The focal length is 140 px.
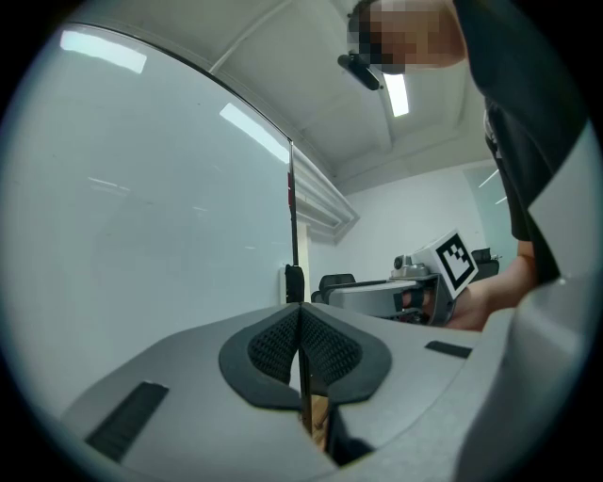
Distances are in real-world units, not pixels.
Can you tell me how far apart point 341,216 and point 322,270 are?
1.02 m

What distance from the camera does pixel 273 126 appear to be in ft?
1.35

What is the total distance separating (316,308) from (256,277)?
21.3cm

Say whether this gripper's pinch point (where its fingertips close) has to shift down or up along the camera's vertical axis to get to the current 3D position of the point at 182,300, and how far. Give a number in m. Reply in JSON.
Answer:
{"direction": "down", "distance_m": 0.035}

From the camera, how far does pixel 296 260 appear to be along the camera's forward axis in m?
0.40

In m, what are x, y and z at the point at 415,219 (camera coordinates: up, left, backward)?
(0.307, -1.820, -1.921)

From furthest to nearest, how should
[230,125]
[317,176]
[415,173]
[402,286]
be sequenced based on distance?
[415,173] → [317,176] → [230,125] → [402,286]

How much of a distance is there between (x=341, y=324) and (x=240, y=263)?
23.1 cm

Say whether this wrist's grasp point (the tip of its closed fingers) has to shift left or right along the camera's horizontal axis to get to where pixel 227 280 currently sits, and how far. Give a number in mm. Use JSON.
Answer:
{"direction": "left", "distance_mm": 137}

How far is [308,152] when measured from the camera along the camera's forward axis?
221.0 cm

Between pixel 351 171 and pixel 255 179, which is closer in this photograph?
pixel 255 179

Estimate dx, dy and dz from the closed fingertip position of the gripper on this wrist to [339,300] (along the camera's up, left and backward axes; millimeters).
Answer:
(-7, -29, -20)

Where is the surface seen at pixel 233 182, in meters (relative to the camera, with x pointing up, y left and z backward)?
(0.117, 0.141, -0.266)

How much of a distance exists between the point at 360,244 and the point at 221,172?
2539mm

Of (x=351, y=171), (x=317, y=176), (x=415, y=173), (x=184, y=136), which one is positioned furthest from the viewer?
(x=351, y=171)

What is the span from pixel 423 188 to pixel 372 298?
277.9 centimetres

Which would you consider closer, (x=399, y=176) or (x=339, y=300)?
(x=339, y=300)

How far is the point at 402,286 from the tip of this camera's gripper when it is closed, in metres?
0.10

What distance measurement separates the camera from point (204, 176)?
8.44 inches

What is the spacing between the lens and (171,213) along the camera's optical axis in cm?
16.4

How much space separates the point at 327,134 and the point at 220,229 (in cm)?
262.8

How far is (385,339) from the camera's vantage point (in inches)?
2.09

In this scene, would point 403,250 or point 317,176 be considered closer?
point 317,176

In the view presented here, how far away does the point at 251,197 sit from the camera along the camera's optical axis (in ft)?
0.99

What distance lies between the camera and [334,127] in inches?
76.76

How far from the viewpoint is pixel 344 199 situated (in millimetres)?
1799

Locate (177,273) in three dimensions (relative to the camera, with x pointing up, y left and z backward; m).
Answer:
(-0.049, 0.176, -0.162)
